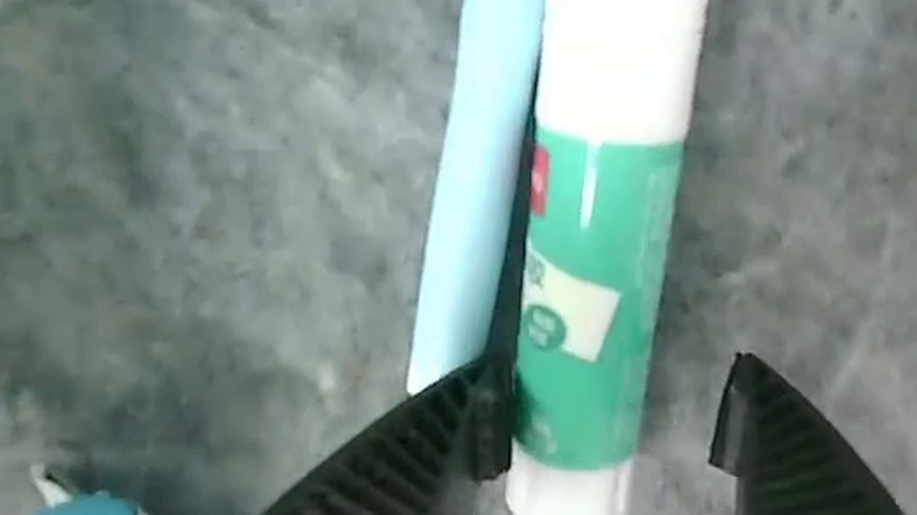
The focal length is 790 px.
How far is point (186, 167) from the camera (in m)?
0.12
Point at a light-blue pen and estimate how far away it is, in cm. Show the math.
Pixel: (502, 7)
Opposite edges: (448, 129), (523, 141)
Span in the image = sqrt((523 - 448)^2 + (141 - 129)^2) = 76 px
Physical span ≈ 1.1 cm
Depth = focal length * physical span / span in the image = 790 * 1.1 / 76 = 11.4 cm
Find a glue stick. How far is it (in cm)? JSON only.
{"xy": [623, 14], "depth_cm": 9.6}
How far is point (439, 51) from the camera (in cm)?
11.4
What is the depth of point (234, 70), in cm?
11.5
